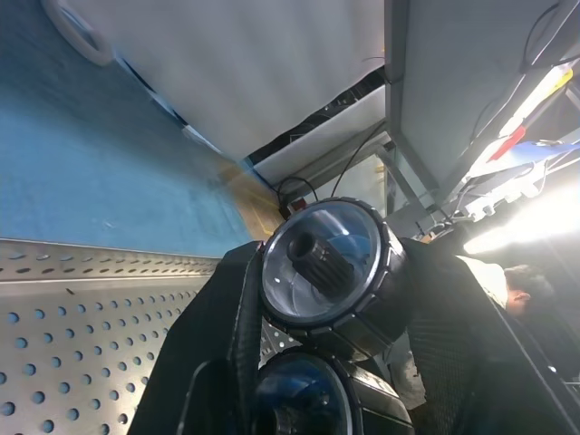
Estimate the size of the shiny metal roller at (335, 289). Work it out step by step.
True size ≈ 3.8 cm
Endpoints: (335, 198), (335, 354)
Size in pixels = 354 - 198 = 156 px
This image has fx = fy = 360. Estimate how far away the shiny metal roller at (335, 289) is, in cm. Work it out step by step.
Depth = focal length * true size / size in pixels = 360 * 3.8 / 156 = 8.8 cm
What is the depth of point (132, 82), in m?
0.530
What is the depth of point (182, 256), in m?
0.308
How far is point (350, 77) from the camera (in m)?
0.766
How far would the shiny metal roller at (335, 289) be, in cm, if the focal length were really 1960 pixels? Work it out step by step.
Depth = focal length * true size / size in pixels = 1960 * 3.8 / 156 = 47.7 cm
